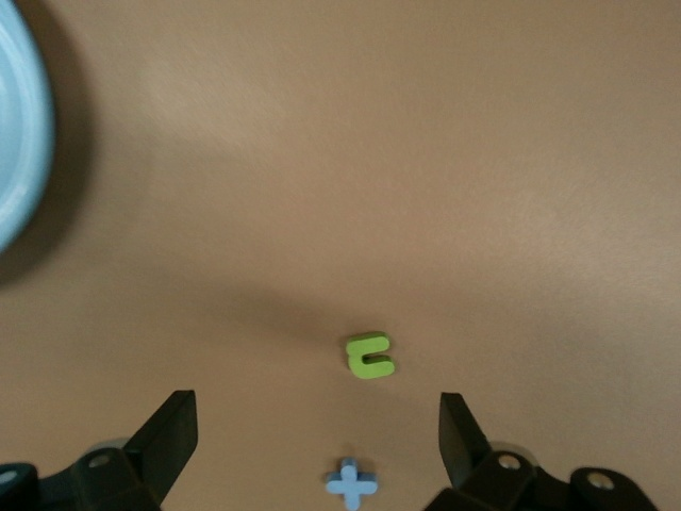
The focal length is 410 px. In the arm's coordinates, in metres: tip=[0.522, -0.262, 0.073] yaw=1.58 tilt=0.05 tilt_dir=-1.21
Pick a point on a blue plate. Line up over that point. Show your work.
Blue plate: pixel (27, 112)
Going straight down, the gripper lands at: (332, 353)
Offset right in the picture ~ -0.143 m
Offset up in the picture ~ 0.133 m
Picture right, in the arm's axes = (cos(yaw), sin(yaw)) = (cos(1.58), sin(1.58)) = (-0.009, 1.000)
Picture up, in the arm's axes = (-sin(yaw), cos(yaw)) = (-1.000, -0.009)
Move = offset right * picture right + offset up * picture up = -0.143 * (-0.009, 1.000) + 0.133 * (-1.000, -0.009) = (-0.132, -0.144) m
New position = tip + move = (0.522, -0.262) + (-0.132, -0.144) = (0.390, -0.406) m
Length of the move = sqrt((-0.132)**2 + (-0.144)**2) = 0.195 m
Lined up to begin with (within 0.02 m)? 0.195 >= 0.02, so no
